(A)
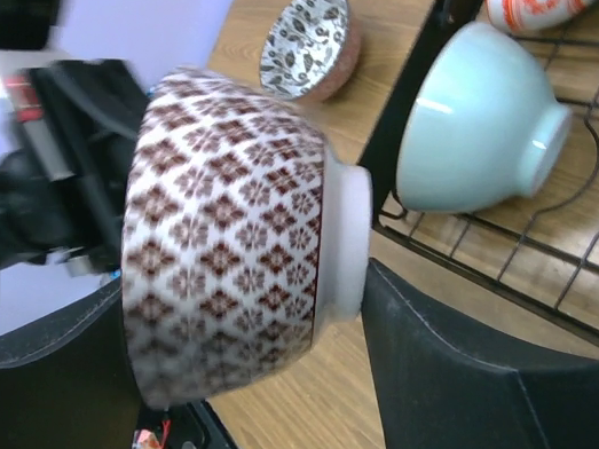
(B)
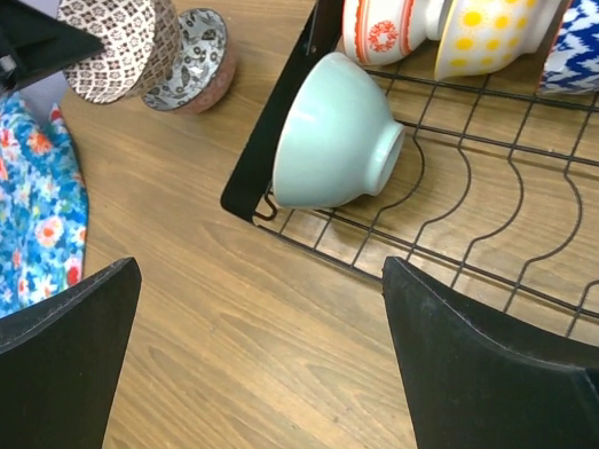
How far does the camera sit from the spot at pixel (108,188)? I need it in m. 0.535 meters.
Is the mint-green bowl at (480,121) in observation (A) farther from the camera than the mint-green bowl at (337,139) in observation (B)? No.
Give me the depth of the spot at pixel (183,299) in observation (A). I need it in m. 0.104 meters.
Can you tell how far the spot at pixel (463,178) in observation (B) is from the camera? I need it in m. 0.348 meters.
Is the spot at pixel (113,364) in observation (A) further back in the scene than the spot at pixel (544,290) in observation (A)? No.
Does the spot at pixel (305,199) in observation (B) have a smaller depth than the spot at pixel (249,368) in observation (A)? No.
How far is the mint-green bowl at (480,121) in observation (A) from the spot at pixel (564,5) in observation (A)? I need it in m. 0.098 meters.
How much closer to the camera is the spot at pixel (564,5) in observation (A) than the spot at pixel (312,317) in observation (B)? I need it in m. 0.118 meters.
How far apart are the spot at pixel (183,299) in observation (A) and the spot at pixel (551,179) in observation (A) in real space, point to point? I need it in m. 0.281 meters.
